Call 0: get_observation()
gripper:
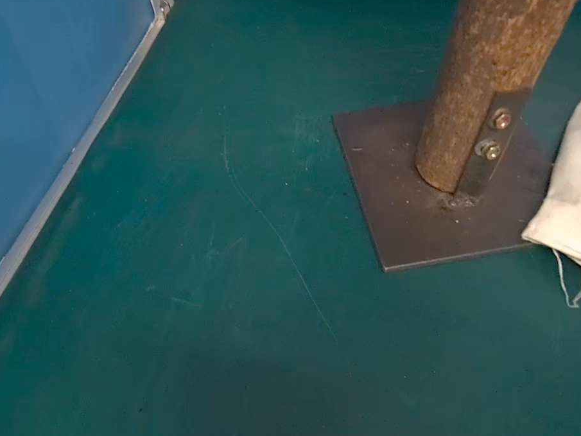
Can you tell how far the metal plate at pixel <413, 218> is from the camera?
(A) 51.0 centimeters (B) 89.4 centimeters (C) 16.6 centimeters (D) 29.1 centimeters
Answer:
(D) 29.1 centimeters
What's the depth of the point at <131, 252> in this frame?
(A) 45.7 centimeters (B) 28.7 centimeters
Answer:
(B) 28.7 centimeters
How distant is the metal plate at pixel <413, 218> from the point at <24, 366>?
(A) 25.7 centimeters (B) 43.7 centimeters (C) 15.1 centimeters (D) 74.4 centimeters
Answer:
(A) 25.7 centimeters
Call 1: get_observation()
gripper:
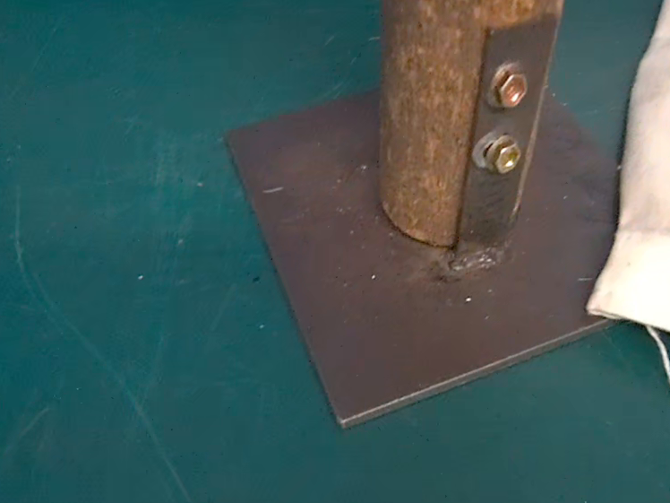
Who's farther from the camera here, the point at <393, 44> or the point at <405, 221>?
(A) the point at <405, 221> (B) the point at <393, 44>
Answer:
(A) the point at <405, 221>
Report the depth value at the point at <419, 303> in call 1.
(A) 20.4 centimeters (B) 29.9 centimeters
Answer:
(A) 20.4 centimeters
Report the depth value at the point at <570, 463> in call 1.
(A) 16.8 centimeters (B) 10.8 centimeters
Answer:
(A) 16.8 centimeters
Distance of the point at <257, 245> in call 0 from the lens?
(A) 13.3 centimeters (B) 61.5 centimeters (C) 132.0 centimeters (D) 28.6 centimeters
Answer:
(D) 28.6 centimeters
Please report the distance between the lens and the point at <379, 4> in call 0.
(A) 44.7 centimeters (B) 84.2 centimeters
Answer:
(A) 44.7 centimeters
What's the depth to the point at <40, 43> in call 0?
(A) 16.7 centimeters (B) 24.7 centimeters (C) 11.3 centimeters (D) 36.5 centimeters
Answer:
(D) 36.5 centimeters
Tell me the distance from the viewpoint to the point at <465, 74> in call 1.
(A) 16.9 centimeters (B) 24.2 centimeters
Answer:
(A) 16.9 centimeters
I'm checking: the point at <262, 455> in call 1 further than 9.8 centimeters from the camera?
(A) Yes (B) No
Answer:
(A) Yes
